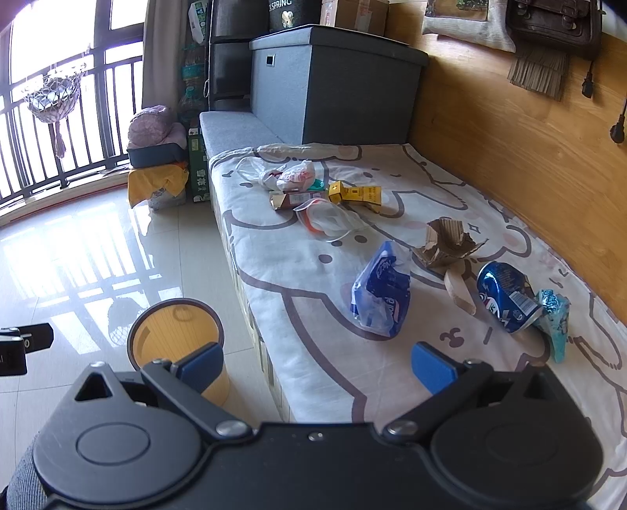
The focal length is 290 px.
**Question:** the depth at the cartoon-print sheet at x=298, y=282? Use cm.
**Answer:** 36.9 cm

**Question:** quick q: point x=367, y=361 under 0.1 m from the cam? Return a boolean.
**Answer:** false

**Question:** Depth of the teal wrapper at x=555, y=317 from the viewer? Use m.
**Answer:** 0.307 m

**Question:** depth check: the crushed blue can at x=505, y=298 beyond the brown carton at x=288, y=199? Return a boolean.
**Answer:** false

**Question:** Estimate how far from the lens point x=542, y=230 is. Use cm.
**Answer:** 51.8 cm

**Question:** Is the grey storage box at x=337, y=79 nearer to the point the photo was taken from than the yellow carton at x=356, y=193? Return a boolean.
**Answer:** false

